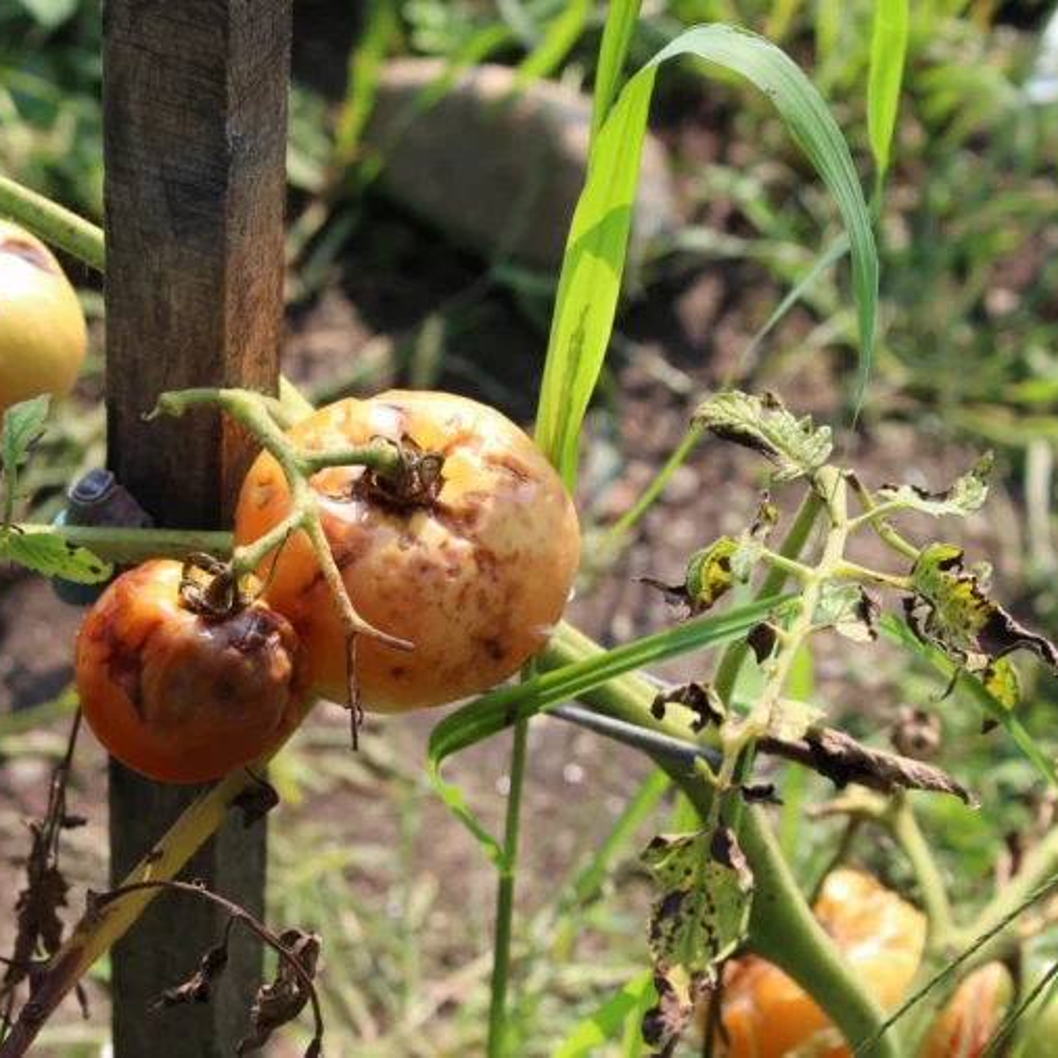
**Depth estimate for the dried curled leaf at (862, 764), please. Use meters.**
approximately 0.568 meters

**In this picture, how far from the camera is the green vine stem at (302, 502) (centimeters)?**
approximately 52.3 centimeters

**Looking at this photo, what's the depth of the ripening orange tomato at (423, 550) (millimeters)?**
approximately 541 millimeters

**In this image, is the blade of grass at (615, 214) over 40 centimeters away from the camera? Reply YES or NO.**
YES

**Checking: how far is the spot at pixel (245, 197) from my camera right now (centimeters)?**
approximately 57.7 centimeters

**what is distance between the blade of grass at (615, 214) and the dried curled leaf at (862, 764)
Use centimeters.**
approximately 13.9 centimeters

